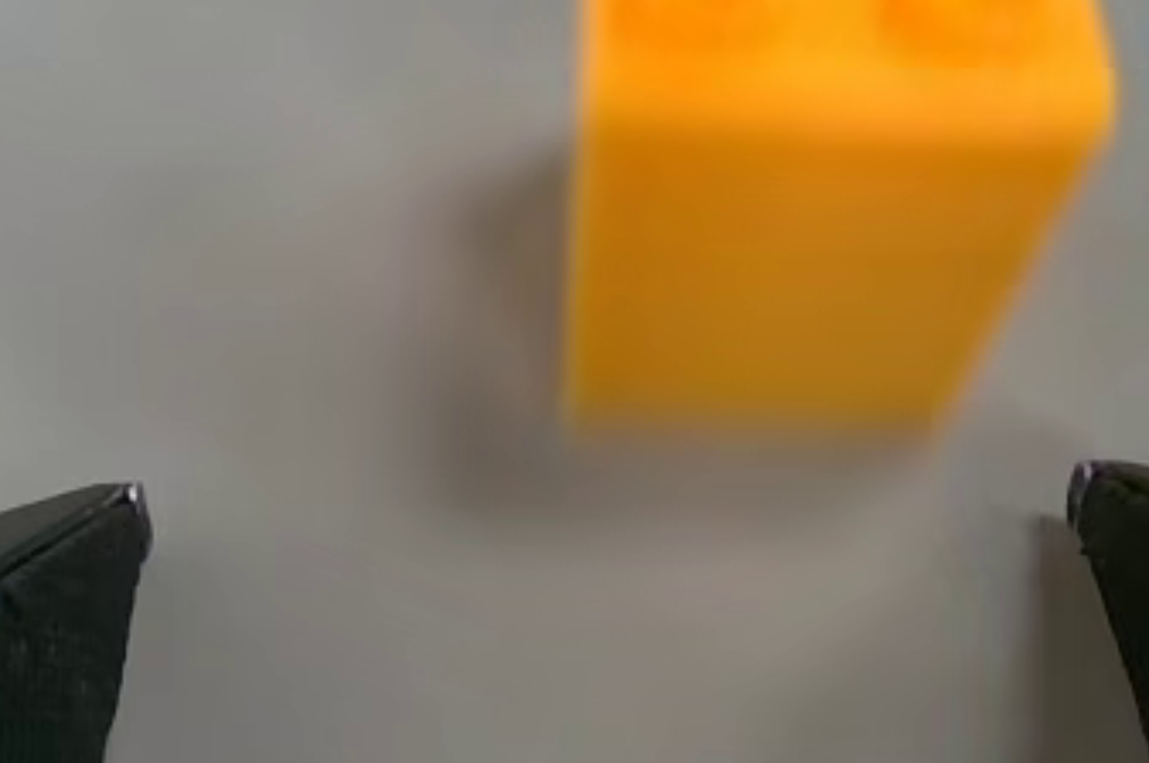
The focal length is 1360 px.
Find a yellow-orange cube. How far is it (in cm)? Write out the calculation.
Pixel: (837, 76)
Edge pixels: (579, 64), (1108, 81)
Apparent size = √((1108 - 579)² + (81 - 64)²) = 529 px
True size ≈ 3.1 cm
Depth = focal length · true size / apparent size = 1360 · 3.1 / 529 = 8.0 cm
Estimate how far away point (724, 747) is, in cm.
9.4
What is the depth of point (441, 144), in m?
0.119
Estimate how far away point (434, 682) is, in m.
0.096
